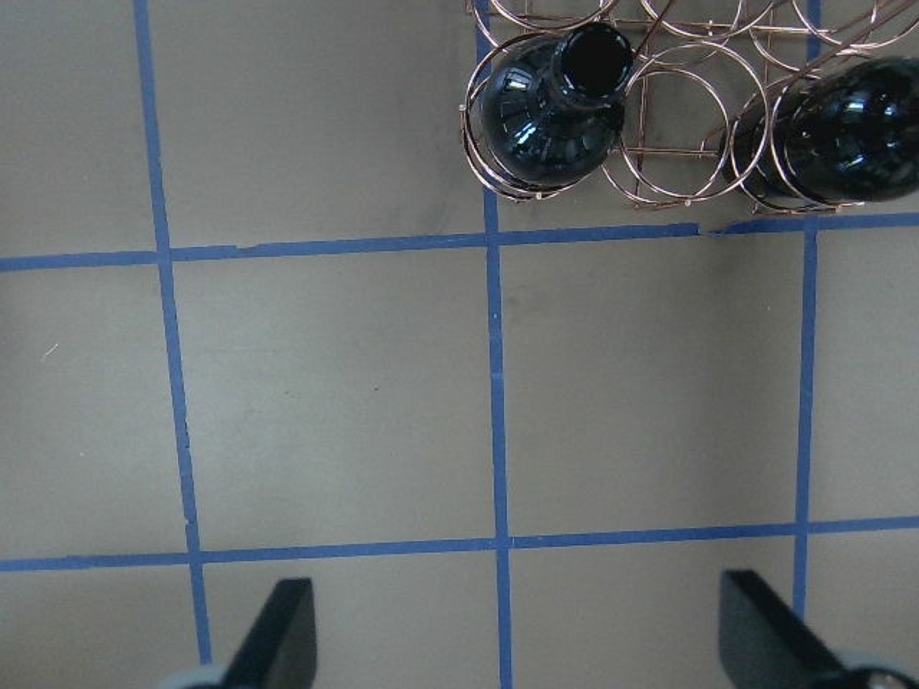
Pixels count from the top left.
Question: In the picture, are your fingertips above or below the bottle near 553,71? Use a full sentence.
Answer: The fingertips appear below the bottle near 553,71 in the picture.

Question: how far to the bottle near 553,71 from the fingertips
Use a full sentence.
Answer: The distance from the fingertips to the bottle near 553,71 is 7 in.

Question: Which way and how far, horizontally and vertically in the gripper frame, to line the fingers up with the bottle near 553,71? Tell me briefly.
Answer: You'd move 1 in right and 6 in up.

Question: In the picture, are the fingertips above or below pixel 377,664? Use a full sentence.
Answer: In the picture, the fingertips are above pixel 377,664.

